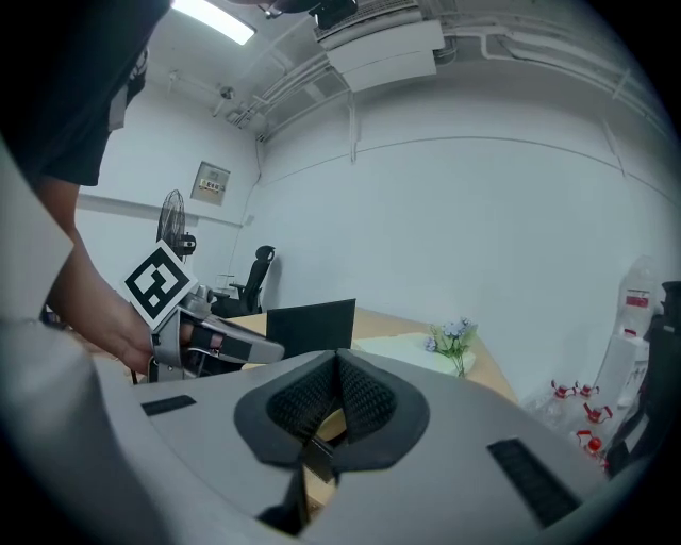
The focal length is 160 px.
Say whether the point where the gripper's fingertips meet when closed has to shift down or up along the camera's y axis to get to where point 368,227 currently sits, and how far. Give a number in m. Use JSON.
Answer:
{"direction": "up", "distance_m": 0.371}

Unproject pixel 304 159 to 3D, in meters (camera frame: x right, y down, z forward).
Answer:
(-0.399, -1.316, 1.703)

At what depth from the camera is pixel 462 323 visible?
0.395 metres

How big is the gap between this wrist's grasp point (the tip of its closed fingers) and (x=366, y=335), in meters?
0.596

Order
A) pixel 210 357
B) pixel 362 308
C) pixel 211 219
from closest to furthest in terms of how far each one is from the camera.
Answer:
pixel 210 357, pixel 362 308, pixel 211 219

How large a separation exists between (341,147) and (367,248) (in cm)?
111.7

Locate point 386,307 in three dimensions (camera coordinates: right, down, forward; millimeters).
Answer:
(345, 275, 1094)

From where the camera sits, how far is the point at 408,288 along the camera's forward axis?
1.023 meters

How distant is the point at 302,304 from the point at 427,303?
1.111 meters

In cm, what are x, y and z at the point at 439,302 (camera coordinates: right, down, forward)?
(64.2, 21.8, 90.3)

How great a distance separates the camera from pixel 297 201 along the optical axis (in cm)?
169.5

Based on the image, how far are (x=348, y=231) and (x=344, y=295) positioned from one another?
0.528 meters

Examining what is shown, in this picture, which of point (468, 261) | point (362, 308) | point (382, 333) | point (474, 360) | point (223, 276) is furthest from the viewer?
point (223, 276)

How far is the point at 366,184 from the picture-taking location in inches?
48.80

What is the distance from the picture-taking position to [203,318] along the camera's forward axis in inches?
5.08

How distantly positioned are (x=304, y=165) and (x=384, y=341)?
1960 millimetres

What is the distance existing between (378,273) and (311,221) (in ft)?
2.798

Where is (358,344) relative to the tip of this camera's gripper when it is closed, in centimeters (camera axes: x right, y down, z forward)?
(6.5, 16.6, 32.9)

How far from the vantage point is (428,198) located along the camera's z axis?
0.970m

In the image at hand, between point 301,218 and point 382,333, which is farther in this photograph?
point 301,218

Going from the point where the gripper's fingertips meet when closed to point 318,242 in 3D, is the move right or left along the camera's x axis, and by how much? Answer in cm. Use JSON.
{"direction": "left", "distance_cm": 17.4}

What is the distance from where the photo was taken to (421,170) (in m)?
0.995

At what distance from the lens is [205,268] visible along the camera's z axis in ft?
6.496

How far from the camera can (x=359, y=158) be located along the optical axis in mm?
1296

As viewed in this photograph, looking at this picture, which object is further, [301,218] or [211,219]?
[211,219]

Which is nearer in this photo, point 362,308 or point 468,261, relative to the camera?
point 468,261

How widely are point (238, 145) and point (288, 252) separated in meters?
2.053
